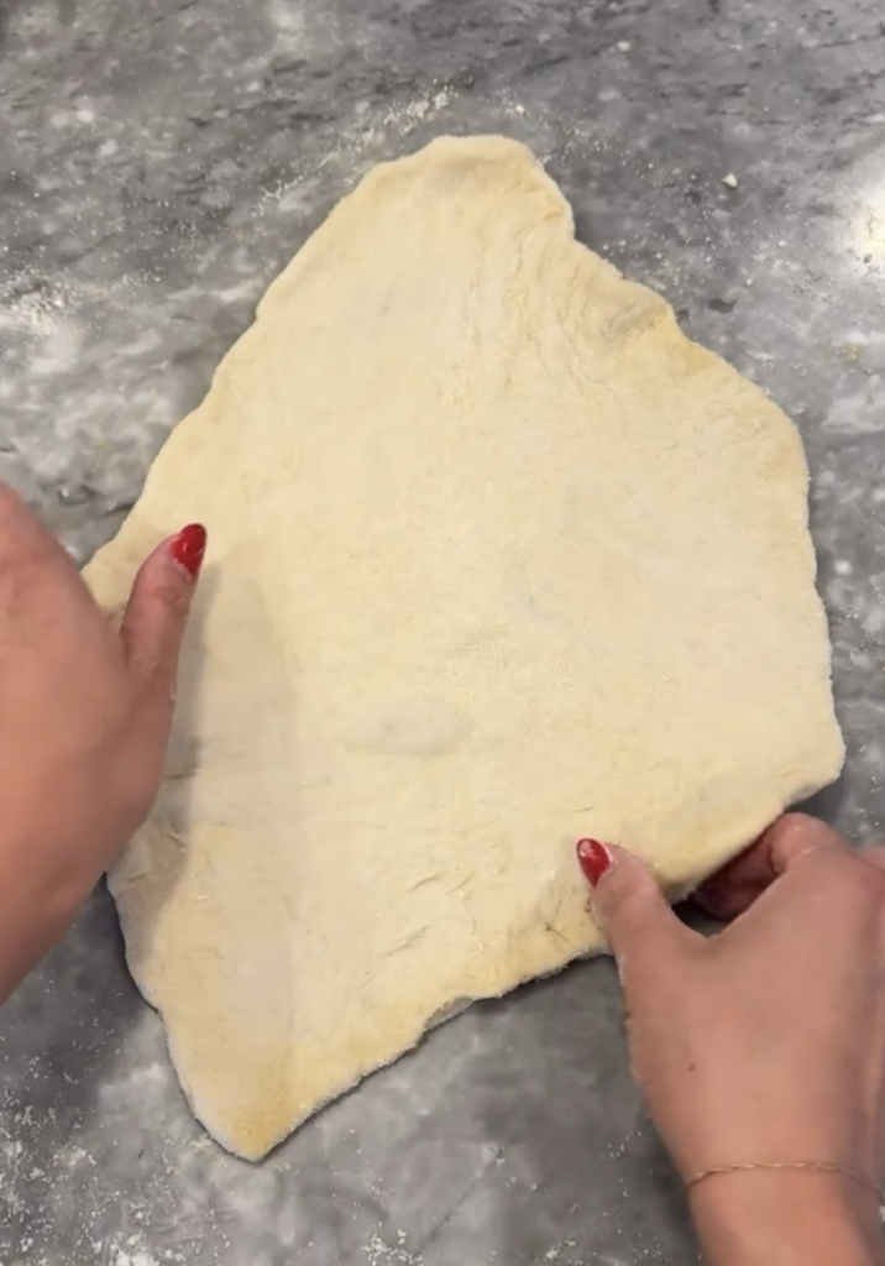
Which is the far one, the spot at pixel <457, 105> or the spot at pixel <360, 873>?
spot at pixel <457, 105>
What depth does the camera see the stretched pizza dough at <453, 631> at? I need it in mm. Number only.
611
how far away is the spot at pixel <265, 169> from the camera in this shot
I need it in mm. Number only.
695
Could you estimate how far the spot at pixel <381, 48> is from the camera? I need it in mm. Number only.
712
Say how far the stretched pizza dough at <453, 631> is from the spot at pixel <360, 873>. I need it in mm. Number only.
87
